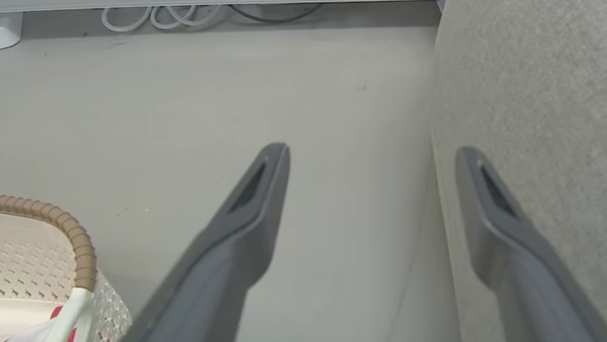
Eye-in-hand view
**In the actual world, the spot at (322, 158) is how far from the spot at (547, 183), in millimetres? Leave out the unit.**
361

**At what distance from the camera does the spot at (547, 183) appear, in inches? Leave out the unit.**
5.8

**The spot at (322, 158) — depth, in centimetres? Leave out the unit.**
50.1

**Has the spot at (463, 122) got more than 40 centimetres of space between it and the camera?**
no

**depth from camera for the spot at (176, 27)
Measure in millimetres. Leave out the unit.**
674

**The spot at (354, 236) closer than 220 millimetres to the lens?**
no

